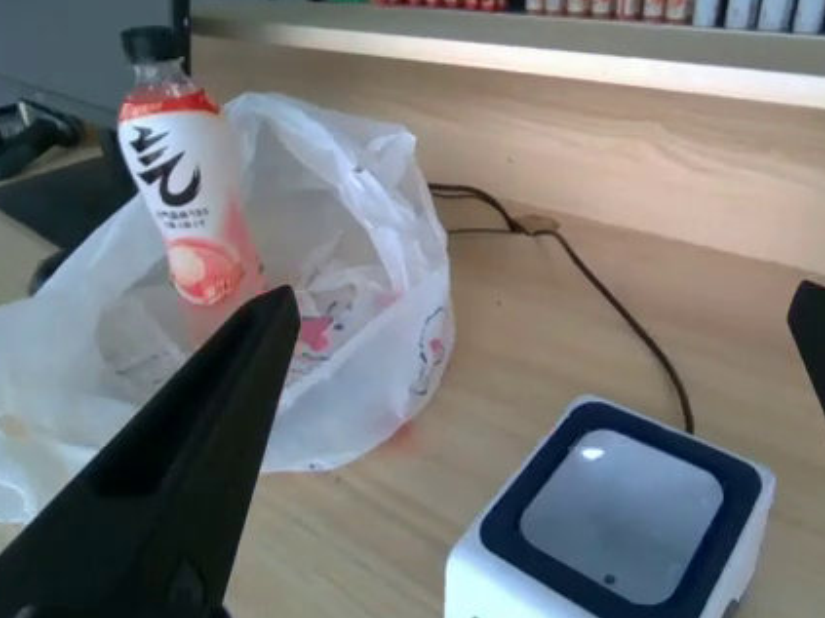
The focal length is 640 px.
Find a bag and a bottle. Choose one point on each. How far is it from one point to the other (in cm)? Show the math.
Bag: pixel (43, 375), depth ≈ 38.0 cm
Bottle: pixel (178, 141), depth ≈ 37.9 cm
Offset across the image ≈ 16.2 cm
Depth offset = 38.0 - 37.9 = 0.1 cm
Distance = √(offset across the image² + depth offset²) = √(16.2² + 0.1²) = 16.2 cm
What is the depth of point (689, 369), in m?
0.42
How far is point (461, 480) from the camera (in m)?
0.35
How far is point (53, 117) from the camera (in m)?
0.83
